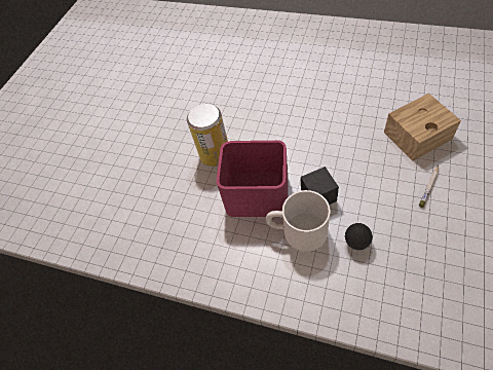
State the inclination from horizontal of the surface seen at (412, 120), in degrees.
0 degrees.
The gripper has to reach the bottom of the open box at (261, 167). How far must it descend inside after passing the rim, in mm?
94 mm.
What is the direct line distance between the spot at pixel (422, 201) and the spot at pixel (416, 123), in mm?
154 mm.
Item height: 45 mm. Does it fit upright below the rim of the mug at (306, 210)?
Yes.
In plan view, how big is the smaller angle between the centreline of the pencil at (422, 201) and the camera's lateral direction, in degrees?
59 degrees.
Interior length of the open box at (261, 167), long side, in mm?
110 mm.
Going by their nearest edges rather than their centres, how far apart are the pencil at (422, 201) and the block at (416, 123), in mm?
36 mm.
